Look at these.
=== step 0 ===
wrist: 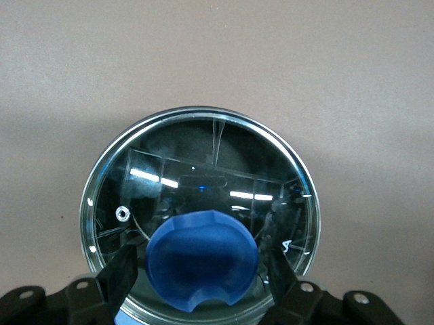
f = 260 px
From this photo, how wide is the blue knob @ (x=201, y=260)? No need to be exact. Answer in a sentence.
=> That'd be about 62 mm.
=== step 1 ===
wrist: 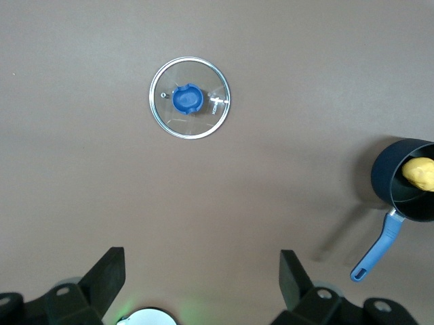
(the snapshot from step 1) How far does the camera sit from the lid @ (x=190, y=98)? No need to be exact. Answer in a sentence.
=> It's roughly 518 mm from the lens.
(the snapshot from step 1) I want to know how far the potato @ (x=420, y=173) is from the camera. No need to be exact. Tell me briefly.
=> About 528 mm.
